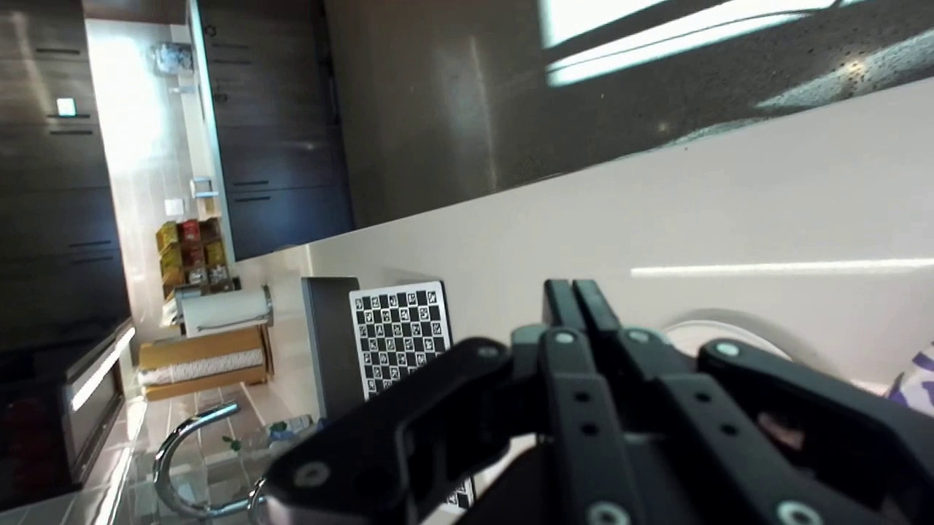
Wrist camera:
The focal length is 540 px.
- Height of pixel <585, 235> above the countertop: 0.0 inches.
